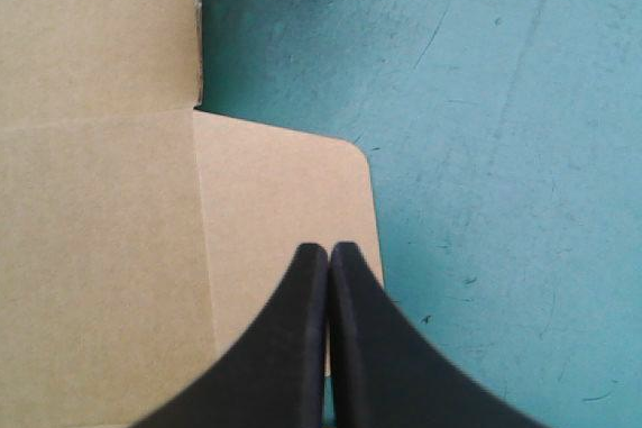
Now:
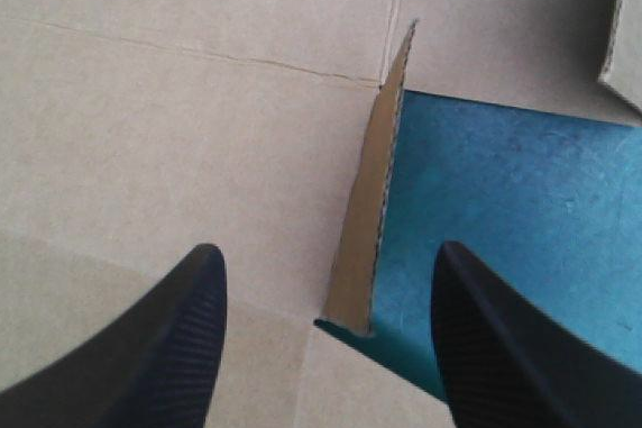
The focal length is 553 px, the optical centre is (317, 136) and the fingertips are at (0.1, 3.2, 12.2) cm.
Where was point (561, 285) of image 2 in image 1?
[340, 51]
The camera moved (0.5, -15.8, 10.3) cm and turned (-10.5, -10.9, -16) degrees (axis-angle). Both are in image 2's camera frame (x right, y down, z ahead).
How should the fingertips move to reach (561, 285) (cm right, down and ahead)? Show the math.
Same point in image 1: (340, 51)
Lens distortion: small
Without the rotation = (340, 51) rotated by (10.5, 10.9, 16) degrees = (490, -34)
Disparity in y = -34 - 285 = -319 px
Pixels from centre = -34 - 136 = -170 px
Depth = (focal length · move down - pixels from centre · move ahead) / disparity = (553 · (-15.8) - (-170) · 10.3) / (-319) = (-8737.4 - (-1751)) / (-319) = -6986.4 / (-319) = 21.9 cm
Right of the camera = (x - centre x) · depth / focal length = (561 - 317) · 21.9 / 553 = 9.7 cm
Down from the camera = (y - centre y) · depth / focal length = (285 - 136) · 21.9 / 553 = 5.9 cm
Offset = (right, down, depth) - fingertips = (9.7, 5.9, 21.9) - (0.1, 3.2, 12.2) = (9.6, 2.7, 9.7) cm
Between the fingers? no
